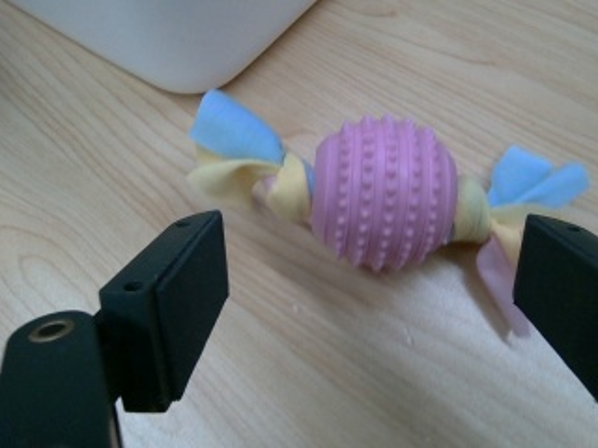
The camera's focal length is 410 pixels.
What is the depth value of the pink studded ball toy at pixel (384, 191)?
approx. 0.129 m
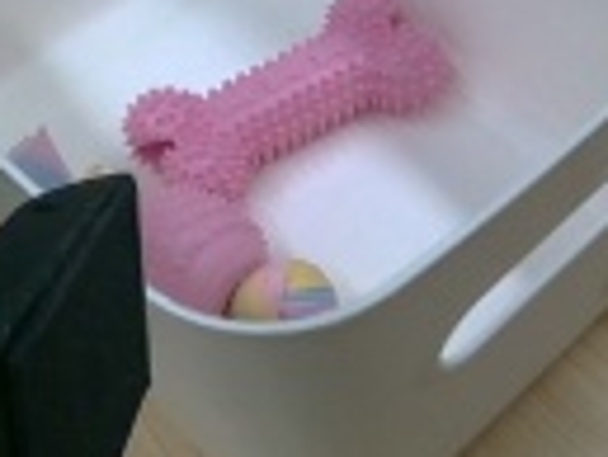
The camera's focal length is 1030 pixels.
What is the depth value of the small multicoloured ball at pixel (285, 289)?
approx. 0.320 m
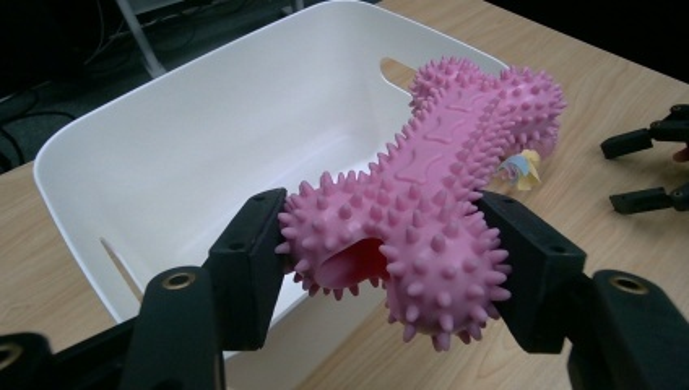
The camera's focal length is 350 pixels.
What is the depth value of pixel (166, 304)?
approx. 0.060 m
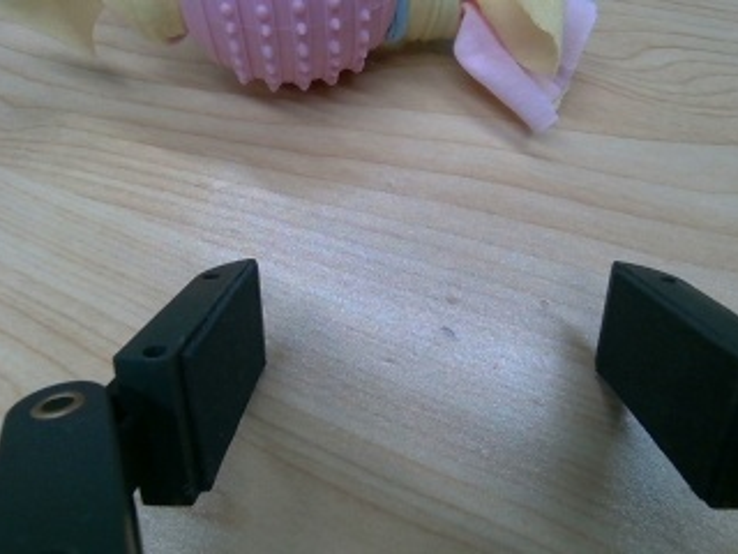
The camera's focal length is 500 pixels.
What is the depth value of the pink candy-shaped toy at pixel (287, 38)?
approx. 0.112 m
